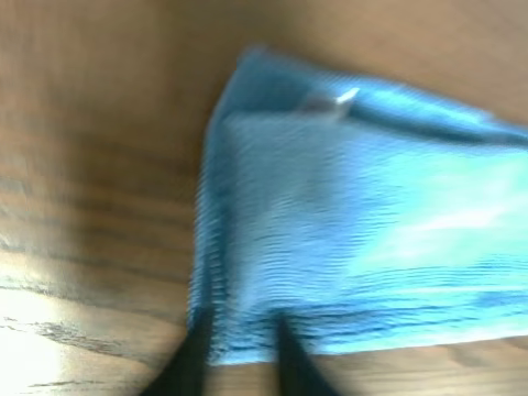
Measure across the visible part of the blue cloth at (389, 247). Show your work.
Physical span ≈ 13.6 cm
Endpoints: (389, 81), (389, 348)
Apparent span = 348 − 81 = 267 px
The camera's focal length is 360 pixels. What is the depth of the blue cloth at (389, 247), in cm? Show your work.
Depth = focal length × physical span ÷ apparent span = 360 × 13.6 ÷ 267 = 18.3 cm
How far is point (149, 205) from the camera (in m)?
0.137
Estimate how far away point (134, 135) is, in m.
0.132
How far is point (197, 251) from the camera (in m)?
0.145
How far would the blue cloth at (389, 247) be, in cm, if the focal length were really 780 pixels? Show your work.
Depth = focal length × physical span ÷ apparent span = 780 × 13.6 ÷ 267 = 39.7 cm
